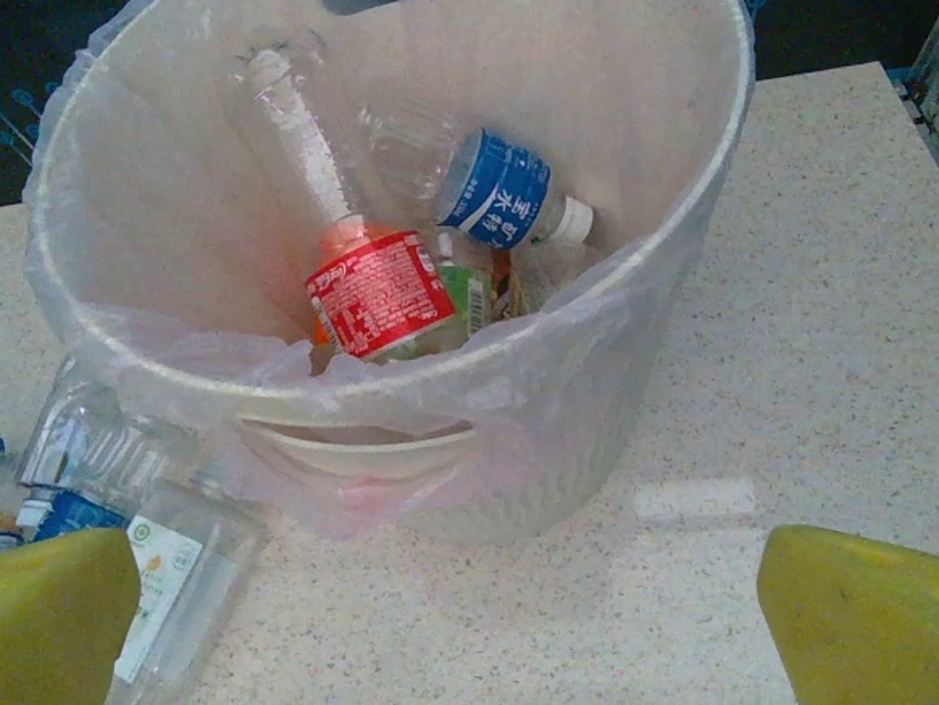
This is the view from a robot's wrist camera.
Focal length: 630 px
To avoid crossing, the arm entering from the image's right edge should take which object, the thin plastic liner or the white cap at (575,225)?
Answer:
the white cap
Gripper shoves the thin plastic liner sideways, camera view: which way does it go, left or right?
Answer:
left
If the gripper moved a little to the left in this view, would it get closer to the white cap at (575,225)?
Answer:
no
